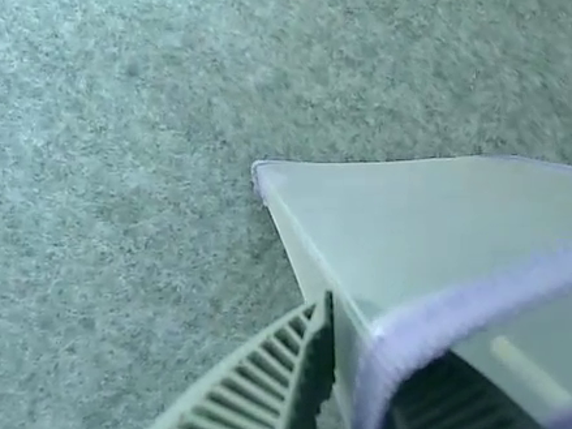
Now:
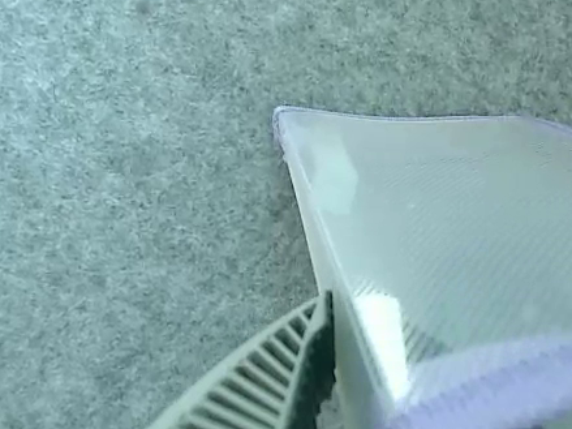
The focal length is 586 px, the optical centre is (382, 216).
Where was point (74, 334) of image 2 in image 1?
[64, 375]
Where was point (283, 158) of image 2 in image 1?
[263, 203]
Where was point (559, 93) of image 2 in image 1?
[517, 140]
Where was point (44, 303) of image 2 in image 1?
[35, 346]
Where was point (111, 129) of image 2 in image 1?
[101, 181]
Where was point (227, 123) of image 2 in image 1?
[210, 173]
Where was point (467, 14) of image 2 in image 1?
[429, 72]
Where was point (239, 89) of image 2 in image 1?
[221, 142]
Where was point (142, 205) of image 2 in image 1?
[130, 251]
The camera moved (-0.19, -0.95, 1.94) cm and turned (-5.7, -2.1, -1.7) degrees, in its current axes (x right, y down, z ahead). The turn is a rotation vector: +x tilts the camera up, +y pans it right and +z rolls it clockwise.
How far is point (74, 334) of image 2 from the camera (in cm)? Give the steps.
In image 1: (64, 375)
Lens distortion: small
Corrected for the turn = (64, 375) rotated by (5.7, 2.1, 1.7) degrees = (94, 303)
Shift in y = 303 − 334 = -31 px
Pixels from centre = 303 − 216 = 87 px
Depth = (focal length × move down − pixels from centre × move ahead) ÷ shift = (586 × (-0.95) − 87 × 1.94) ÷ (-31) = (-556.7 − 168.78) ÷ (-31) = -725.48 ÷ (-31) = 23.4 cm
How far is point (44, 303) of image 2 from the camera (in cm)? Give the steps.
In image 1: (35, 346)
Lens distortion: small
Corrected for the turn = (35, 346) rotated by (5.7, 2.1, 1.7) degrees = (66, 274)
Shift in y = 274 − 303 = -29 px
Pixels from centre = 274 − 216 = 58 px
Depth = (focal length × move down − pixels from centre × move ahead) ÷ shift = (586 × (-0.95) − 58 × 1.94) ÷ (-29) = (-556.7 − 112.52) ÷ (-29) = -669.22 ÷ (-29) = 23.1 cm
